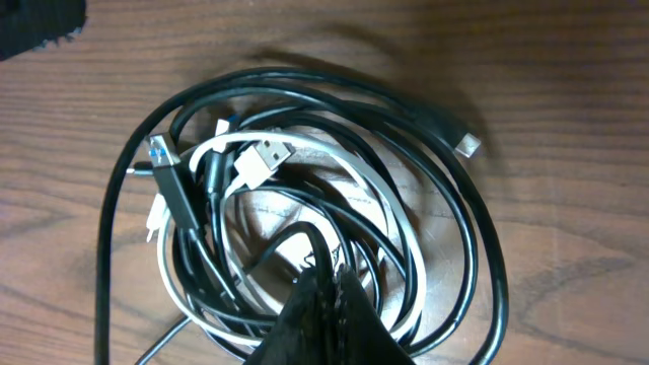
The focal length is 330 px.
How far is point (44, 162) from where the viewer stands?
178mm

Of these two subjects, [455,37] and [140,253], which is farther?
[140,253]

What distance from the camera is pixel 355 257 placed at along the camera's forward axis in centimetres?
15.3

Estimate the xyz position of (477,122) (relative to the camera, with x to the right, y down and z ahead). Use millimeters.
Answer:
(61, -23, 128)

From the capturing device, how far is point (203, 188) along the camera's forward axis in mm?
138

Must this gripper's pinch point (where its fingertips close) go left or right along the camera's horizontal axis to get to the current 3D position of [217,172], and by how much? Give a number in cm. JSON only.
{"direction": "left", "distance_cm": 4.2}

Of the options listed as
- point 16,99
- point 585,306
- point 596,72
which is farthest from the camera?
point 16,99

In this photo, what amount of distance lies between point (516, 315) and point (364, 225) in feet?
0.274

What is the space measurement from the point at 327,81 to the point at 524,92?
0.074 meters

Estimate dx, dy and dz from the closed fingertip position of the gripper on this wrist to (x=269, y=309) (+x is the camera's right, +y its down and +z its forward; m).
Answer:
(-0.026, 0.029, 0.068)

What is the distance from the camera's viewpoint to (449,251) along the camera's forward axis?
14.6 centimetres

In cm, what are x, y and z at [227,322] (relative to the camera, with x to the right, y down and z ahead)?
(-4.5, 6.9, 15.8)

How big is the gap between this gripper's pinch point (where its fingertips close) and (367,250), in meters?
0.057

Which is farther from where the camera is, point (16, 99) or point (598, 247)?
point (16, 99)

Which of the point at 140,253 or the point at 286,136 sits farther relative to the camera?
the point at 140,253

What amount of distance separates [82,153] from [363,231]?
15.0 cm

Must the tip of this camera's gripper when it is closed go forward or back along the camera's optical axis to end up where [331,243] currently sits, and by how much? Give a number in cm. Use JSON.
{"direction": "forward", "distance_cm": 5.9}

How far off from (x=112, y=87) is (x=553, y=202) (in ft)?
0.661

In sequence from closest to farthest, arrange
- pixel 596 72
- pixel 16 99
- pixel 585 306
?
pixel 596 72
pixel 585 306
pixel 16 99

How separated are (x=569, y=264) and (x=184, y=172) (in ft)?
0.537

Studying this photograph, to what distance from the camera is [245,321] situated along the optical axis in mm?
146

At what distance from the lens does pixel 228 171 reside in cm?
13.6

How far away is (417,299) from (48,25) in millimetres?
155

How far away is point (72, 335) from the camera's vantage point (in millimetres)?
218

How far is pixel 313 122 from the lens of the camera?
5.16 inches

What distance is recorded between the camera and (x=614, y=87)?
0.115 m

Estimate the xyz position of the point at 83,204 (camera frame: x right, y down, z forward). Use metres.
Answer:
(-0.132, 0.013, 0.181)
